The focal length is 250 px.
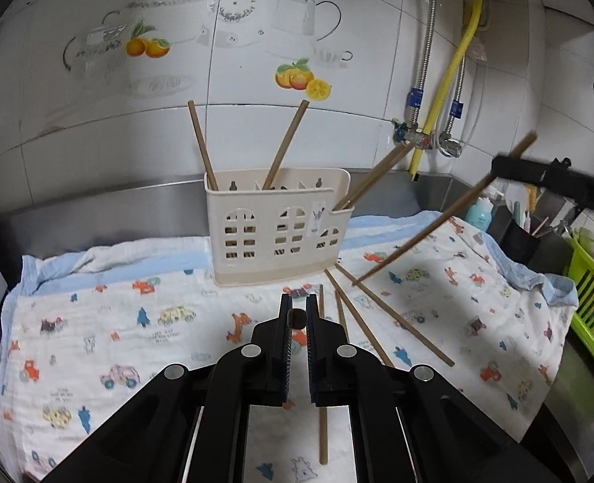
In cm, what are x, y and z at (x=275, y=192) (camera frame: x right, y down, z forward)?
(-2.3, -5.3, 26.6)

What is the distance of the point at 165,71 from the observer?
246 millimetres

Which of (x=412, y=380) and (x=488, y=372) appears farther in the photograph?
(x=488, y=372)

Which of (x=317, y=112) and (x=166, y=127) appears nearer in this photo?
(x=166, y=127)

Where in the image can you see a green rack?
(585, 284)

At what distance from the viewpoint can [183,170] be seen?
34.6cm

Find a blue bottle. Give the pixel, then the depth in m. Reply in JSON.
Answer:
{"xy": [481, 213], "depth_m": 0.485}

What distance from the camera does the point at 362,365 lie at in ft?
0.23

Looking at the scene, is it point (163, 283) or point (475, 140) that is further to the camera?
point (475, 140)

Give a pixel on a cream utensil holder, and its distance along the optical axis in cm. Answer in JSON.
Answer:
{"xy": [277, 236], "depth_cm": 30.7}

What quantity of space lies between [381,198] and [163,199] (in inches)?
17.00

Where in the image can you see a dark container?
[520, 240]

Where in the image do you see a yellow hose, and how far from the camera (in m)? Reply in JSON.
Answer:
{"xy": [439, 93], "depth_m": 0.404}

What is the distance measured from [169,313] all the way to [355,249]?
0.32 meters

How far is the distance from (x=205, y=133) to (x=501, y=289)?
0.62m

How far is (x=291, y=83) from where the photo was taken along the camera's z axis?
332 mm

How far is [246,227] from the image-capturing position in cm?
28.6

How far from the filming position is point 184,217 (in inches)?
14.16

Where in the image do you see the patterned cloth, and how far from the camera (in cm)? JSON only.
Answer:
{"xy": [114, 320], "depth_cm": 24.4}

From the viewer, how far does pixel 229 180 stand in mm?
304

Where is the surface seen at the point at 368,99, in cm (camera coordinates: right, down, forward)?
(13.4, -26.3, 39.8)

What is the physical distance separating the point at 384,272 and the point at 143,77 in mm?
477

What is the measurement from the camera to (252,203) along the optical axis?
267 mm
